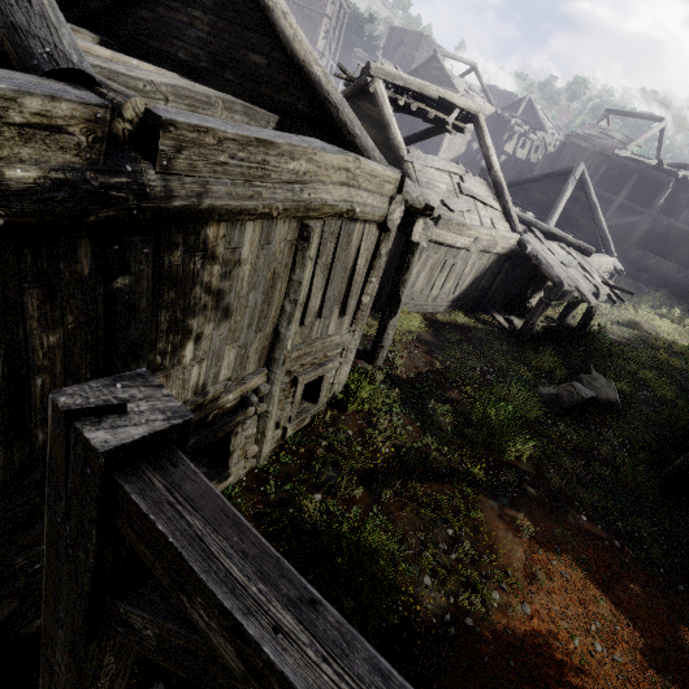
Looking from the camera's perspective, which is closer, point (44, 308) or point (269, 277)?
point (44, 308)

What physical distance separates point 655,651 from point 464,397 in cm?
580

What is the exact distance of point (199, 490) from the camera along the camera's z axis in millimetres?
1276

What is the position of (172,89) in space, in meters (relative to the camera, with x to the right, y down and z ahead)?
(-2.16, -3.23, 5.26)

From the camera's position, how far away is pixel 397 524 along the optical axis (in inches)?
278

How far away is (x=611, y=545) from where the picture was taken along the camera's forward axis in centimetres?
809

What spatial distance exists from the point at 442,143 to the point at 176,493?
4042cm

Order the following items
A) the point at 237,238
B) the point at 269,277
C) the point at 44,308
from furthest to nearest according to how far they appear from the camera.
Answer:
the point at 269,277 → the point at 237,238 → the point at 44,308

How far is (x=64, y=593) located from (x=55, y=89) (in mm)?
2733

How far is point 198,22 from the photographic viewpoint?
769 cm

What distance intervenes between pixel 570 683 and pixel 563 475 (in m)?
4.43

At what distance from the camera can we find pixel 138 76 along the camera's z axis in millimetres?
4880

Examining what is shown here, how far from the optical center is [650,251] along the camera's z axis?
94.5ft

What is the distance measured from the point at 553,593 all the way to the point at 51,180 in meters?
8.47

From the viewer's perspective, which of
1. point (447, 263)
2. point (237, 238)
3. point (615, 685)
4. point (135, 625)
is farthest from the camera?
point (447, 263)

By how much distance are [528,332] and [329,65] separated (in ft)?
135

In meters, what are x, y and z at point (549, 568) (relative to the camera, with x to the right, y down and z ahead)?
(3.59, 3.89, 7.20)

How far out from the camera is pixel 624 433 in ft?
37.4

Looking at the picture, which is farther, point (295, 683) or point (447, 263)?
point (447, 263)

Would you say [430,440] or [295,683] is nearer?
[295,683]

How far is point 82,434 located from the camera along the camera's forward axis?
1208mm

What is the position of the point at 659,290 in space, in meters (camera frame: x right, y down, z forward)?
(19.99, -3.43, 24.90)

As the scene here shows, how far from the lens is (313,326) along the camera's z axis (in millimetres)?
6701
